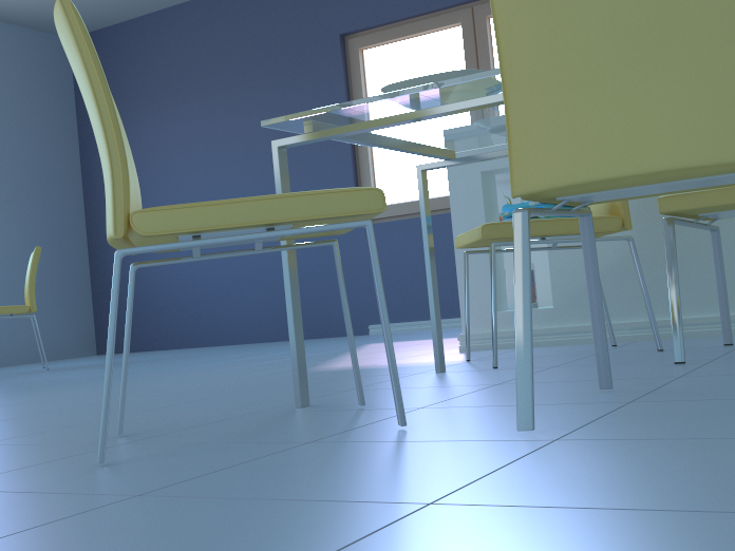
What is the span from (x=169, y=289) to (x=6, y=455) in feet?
17.8

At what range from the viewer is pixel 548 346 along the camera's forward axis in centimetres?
312

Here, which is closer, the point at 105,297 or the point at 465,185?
the point at 465,185

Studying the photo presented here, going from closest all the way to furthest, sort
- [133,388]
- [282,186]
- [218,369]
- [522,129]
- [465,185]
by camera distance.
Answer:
[522,129] < [282,186] < [133,388] < [465,185] < [218,369]

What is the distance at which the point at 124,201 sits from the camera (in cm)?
140

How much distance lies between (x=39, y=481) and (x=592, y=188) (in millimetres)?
862

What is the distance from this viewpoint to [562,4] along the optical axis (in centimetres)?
125

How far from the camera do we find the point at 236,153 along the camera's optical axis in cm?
661

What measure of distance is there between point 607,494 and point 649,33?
0.64 meters

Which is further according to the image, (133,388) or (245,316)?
(245,316)

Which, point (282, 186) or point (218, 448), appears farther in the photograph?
point (282, 186)

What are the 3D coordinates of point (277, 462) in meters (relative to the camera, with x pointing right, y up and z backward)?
(-0.12, -0.25, -1.25)

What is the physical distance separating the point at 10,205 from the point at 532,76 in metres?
6.19

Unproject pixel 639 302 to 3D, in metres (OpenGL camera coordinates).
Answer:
(0.87, -0.09, -2.97)

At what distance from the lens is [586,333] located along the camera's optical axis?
3052 mm

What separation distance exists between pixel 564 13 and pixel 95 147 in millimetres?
6550

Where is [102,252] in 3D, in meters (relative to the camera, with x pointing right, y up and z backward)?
(-2.04, 0.18, -7.31)

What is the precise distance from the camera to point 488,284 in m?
3.24

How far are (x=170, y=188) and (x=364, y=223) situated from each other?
224 inches

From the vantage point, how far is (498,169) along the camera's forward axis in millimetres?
3230

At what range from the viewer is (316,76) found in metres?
6.24

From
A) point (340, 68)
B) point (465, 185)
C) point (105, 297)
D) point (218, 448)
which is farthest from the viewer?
point (105, 297)

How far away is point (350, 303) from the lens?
6144mm
